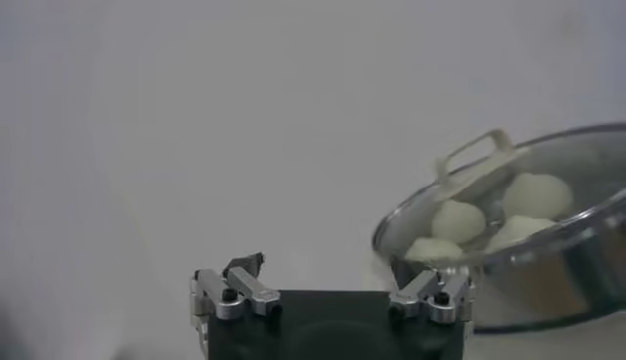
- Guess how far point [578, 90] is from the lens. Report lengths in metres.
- Roughly 0.652 metres.
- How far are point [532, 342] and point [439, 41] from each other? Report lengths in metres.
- Roughly 0.556 metres.
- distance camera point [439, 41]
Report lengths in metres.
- Roughly 0.632 metres.
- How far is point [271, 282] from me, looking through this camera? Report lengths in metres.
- Roughly 0.664 metres.
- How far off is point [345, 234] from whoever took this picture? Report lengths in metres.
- Roughly 0.673 metres.
